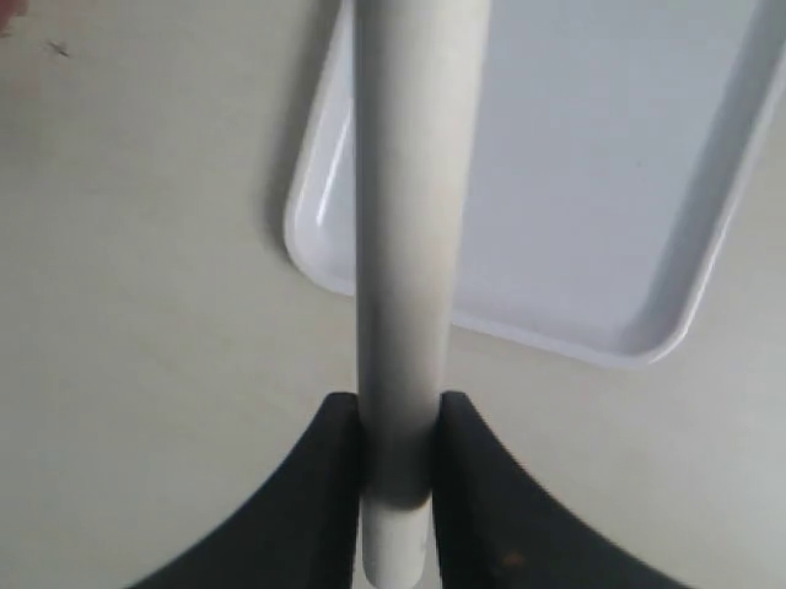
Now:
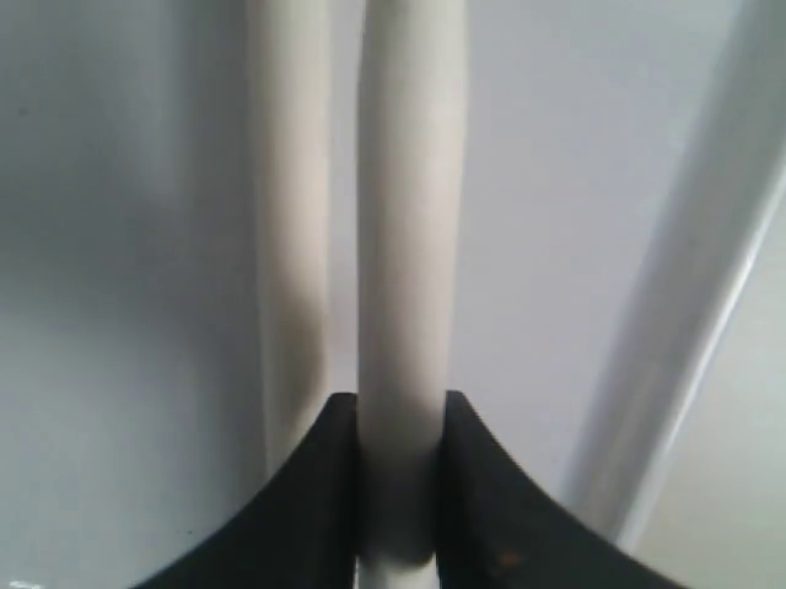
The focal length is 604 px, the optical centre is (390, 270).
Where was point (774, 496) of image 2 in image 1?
out of view
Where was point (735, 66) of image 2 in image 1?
out of view
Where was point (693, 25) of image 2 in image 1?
out of view
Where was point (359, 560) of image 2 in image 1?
on the gripper
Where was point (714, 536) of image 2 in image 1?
[781, 254]
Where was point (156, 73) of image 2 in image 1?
out of view
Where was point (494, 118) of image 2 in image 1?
out of view
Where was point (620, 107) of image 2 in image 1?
out of view
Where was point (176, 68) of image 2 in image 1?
out of view
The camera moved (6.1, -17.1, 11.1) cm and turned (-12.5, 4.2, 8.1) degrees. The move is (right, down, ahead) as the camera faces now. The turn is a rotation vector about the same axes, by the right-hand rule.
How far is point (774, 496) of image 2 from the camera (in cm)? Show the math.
Match in image 1: out of view, so can't triangulate
Depth ~ 17.1 cm
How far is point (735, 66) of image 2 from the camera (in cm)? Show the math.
Match in image 1: out of view, so can't triangulate
Depth ~ 12.0 cm
